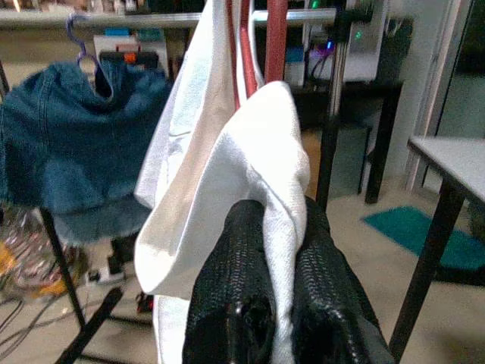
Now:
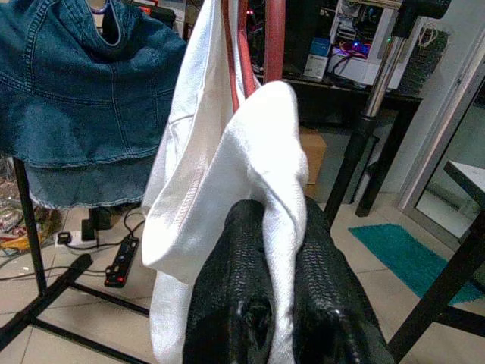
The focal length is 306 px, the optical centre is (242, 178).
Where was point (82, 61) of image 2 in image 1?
[85, 117]
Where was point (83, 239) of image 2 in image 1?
[111, 273]
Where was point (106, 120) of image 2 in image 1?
[113, 162]
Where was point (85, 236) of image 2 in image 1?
[112, 270]
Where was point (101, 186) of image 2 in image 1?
[117, 218]
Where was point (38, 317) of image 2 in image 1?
[83, 351]
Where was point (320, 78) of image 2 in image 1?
[301, 83]
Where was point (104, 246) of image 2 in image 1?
[131, 277]
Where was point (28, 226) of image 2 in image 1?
[62, 268]
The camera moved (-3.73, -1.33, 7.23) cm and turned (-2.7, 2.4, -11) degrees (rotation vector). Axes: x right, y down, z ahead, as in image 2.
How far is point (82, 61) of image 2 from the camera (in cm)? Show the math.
Match in image 1: (85, 117)
Lens distortion: small
Corrected for the turn = (85, 117) rotated by (2.7, -2.4, 11) degrees = (83, 69)
Disparity in y = 69 − 61 = 8 px, too small to triangulate
Depth by eye ≈ 50.2 cm
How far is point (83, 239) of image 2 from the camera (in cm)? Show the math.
Match in image 1: (111, 273)
Lens distortion: small
Corrected for the turn = (111, 273) rotated by (2.7, -2.4, 11) degrees = (83, 231)
Disparity in y = 231 − 239 = -8 px, too small to triangulate
Depth by eye ≈ 110.4 cm
